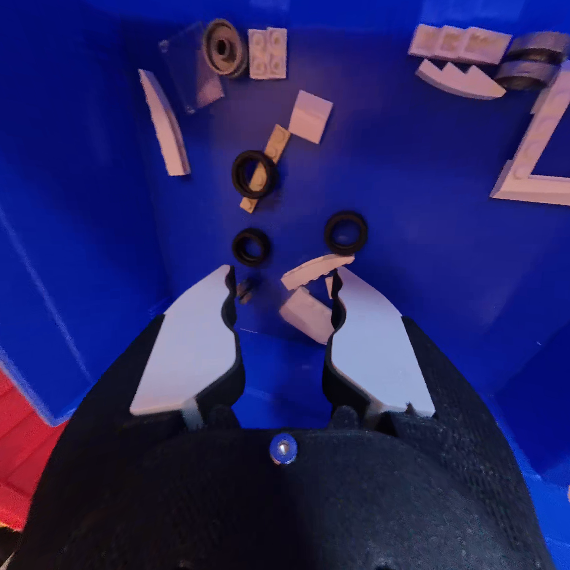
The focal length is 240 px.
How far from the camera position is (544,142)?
0.315 feet

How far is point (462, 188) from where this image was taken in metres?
0.115

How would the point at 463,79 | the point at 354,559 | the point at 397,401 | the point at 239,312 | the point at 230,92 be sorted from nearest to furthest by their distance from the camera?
the point at 354,559 < the point at 397,401 < the point at 463,79 < the point at 230,92 < the point at 239,312

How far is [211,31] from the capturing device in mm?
100

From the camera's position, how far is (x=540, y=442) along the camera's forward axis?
13.7 centimetres

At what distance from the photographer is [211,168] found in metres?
0.140

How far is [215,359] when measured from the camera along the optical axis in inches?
2.90

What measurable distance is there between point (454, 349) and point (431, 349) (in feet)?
0.356

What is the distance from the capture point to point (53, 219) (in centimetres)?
11.3

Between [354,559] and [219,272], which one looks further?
[219,272]

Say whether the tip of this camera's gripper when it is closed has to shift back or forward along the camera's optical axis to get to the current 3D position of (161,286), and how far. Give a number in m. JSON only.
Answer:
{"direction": "forward", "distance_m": 0.046}

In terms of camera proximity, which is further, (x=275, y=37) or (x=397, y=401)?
(x=275, y=37)

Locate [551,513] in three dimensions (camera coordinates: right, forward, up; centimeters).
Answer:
(13.9, 12.4, -11.9)

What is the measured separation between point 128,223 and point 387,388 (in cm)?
16.5

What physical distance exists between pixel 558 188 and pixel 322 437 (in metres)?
0.143

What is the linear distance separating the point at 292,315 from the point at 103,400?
0.125 m

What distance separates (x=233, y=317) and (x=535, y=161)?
14.4 centimetres

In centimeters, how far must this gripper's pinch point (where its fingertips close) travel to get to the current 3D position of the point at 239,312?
6.8

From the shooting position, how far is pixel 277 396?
0.522ft

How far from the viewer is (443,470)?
0.164 ft

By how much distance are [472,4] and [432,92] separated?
0.080 ft

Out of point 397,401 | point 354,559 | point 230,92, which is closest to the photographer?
point 354,559

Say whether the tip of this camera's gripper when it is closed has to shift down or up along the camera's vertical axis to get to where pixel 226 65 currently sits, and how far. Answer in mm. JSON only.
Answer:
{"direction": "up", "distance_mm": 89}

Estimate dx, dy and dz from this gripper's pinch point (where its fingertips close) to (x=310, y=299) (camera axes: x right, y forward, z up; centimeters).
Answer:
(1.8, 1.7, -1.9)

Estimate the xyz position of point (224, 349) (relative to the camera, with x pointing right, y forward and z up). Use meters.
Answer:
(-0.019, 0.077, -0.021)

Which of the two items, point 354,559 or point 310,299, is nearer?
point 354,559

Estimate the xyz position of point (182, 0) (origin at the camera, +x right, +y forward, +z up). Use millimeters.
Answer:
(-45, 104, 124)
